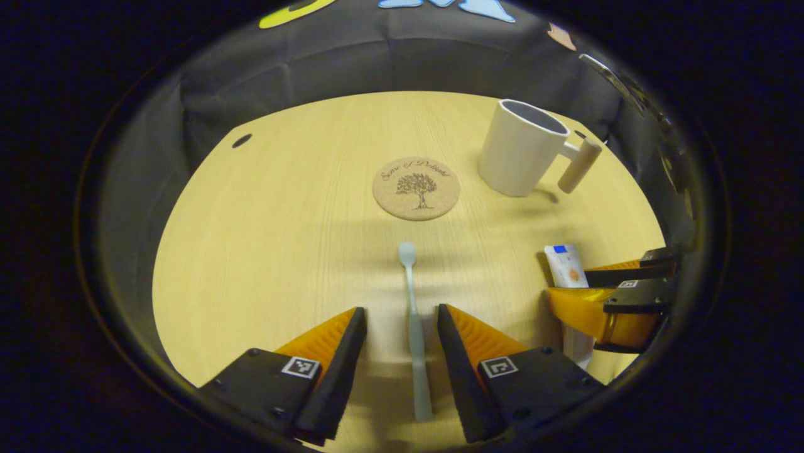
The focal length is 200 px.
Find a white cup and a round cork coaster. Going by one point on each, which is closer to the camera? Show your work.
White cup: at (526, 137), depth: about 14.1 cm
Round cork coaster: at (417, 189), depth: about 21.0 cm
Comparison: 14.1 < 21.0
Closer to the camera: white cup
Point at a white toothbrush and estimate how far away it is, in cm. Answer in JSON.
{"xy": [409, 262], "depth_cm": 16.7}
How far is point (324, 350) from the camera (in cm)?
8.5
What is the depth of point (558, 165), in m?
0.249
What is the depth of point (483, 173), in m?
0.217
